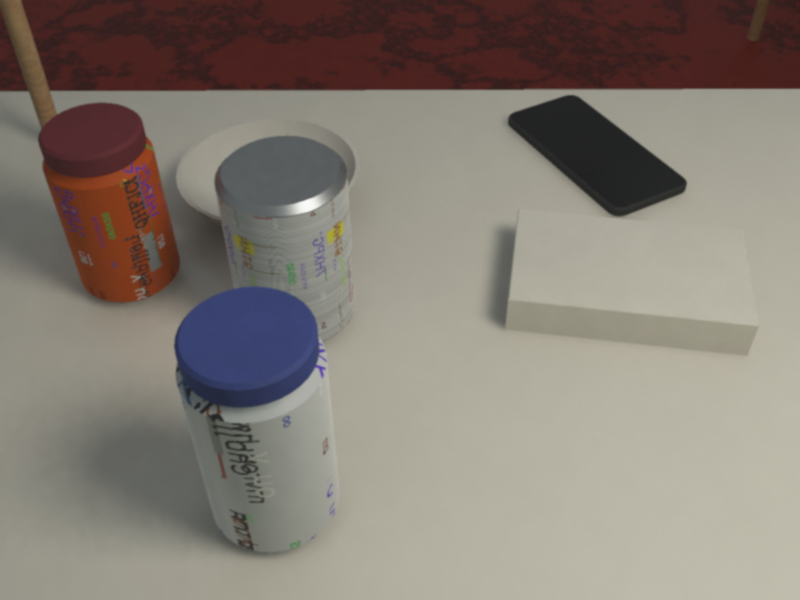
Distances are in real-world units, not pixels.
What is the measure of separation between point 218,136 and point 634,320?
0.333 m

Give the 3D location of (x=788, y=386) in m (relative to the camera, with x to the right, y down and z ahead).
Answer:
(0.228, 0.051, 0.528)

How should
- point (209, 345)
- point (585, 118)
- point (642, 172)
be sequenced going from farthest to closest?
point (585, 118) > point (642, 172) > point (209, 345)

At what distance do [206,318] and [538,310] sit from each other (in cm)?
22.9

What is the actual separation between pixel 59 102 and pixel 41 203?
5.50 inches

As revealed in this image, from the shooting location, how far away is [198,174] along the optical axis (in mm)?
653

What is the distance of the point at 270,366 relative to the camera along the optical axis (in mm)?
371

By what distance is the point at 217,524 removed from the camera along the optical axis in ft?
1.496

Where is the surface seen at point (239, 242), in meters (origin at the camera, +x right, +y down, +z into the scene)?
(-0.089, -0.032, 0.500)

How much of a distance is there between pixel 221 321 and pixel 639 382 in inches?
10.37

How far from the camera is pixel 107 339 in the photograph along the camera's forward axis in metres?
0.560

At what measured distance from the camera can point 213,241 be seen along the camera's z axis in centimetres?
62.7

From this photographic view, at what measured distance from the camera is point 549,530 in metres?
0.461

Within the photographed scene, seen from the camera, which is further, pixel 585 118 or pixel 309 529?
pixel 585 118

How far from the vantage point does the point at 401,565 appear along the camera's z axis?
447mm

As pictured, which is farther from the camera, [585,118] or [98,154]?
[585,118]

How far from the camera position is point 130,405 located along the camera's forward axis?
0.522m
